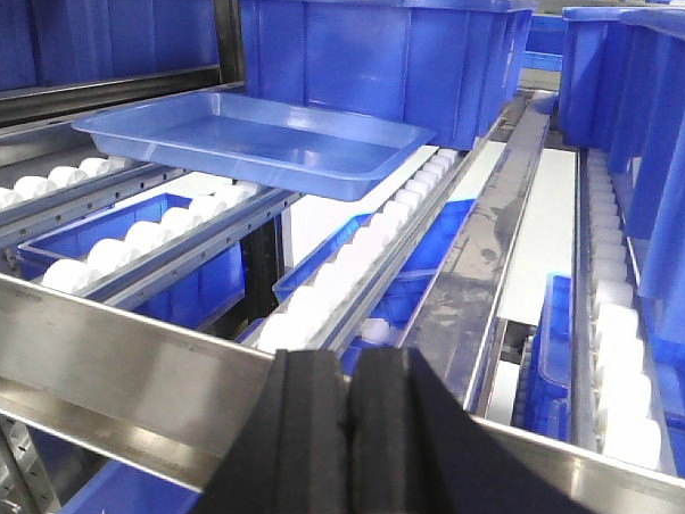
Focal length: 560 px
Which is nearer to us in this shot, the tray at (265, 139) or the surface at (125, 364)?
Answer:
surface at (125, 364)
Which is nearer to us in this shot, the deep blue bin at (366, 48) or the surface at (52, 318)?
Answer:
surface at (52, 318)
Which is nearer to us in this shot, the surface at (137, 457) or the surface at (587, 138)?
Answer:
surface at (137, 457)
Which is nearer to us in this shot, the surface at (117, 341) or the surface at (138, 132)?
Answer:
surface at (117, 341)
